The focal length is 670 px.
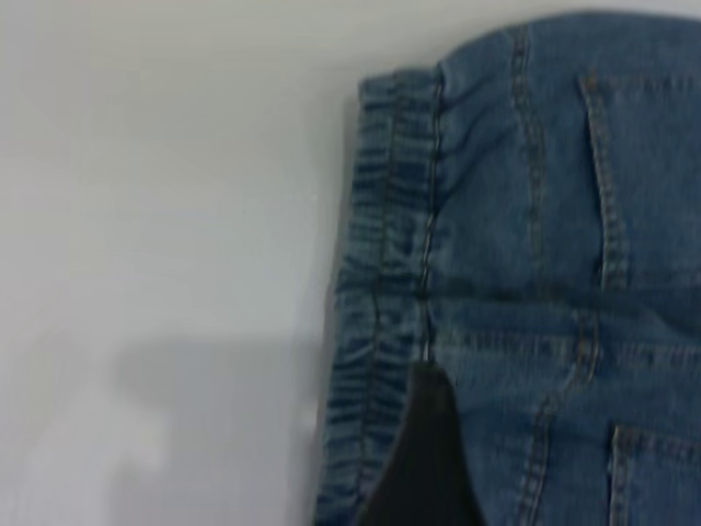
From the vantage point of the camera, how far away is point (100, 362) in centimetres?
30.1

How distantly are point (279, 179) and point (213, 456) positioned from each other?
0.135 m

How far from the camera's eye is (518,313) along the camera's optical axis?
30.8cm

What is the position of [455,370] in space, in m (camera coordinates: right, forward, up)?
(0.043, 0.299, -0.044)

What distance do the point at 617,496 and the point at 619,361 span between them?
7.4cm

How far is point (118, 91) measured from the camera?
32.6 centimetres

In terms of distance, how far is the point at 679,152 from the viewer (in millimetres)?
373

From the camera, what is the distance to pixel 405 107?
32.1cm

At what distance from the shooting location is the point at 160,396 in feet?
0.995

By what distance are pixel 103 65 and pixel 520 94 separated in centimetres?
20.9

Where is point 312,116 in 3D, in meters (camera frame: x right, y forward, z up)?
(-0.023, 0.342, 0.079)

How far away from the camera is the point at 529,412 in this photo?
321 mm

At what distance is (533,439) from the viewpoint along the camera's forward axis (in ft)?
1.061

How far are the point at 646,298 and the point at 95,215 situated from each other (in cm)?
27.5

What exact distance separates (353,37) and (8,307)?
0.699 ft

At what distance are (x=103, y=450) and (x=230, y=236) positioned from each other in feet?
0.364

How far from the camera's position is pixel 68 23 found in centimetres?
32.7

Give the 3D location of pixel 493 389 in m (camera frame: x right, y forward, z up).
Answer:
(0.061, 0.304, -0.054)
